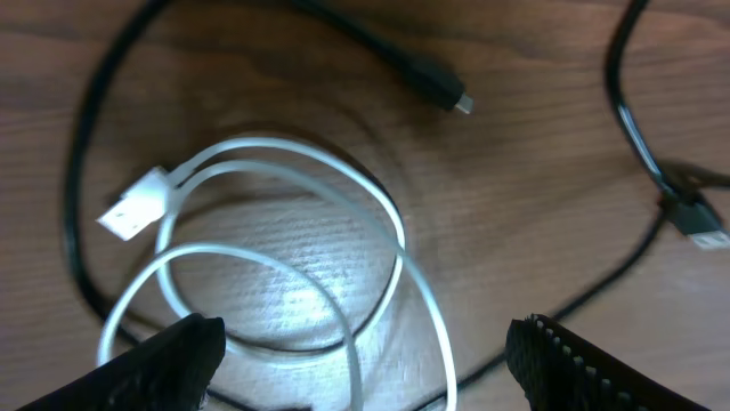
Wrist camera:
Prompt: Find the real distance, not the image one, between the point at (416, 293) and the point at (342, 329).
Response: The distance is about 35 millimetres.

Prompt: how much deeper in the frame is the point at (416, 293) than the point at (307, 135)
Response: The gap is 26 millimetres.

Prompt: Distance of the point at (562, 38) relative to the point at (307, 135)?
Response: Close to 100 millimetres.

